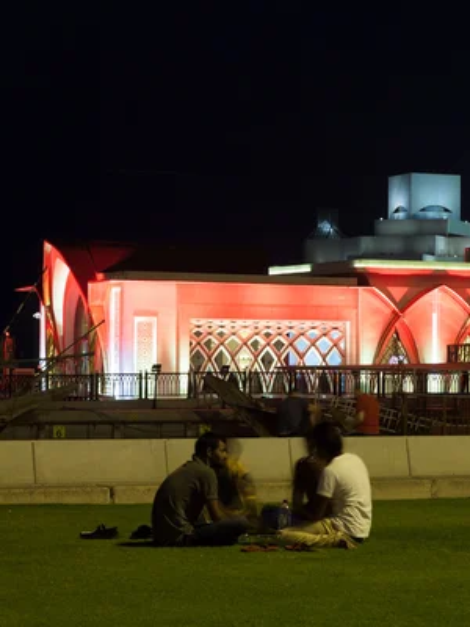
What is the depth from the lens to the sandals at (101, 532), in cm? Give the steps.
Opposite edges: (80, 532), (118, 532)
Real span across the view ≈ 35.0 cm
Span in the image = 118 - 80 = 38 px
Focal length ≈ 1760 px
Distance from the camera = focal length × real span / span in the image = 1760 × 35.0 / 38 = 1621.1 cm
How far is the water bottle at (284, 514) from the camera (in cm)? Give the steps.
Opposite edges: (284, 498), (283, 528)
Real span across the view ≈ 26.3 cm
Span in the image = √((284 - 283)² + (528 - 498)²) = 30 px
Distance from the camera = focal length × real span / span in the image = 1760 × 26.3 / 30 = 1542.9 cm
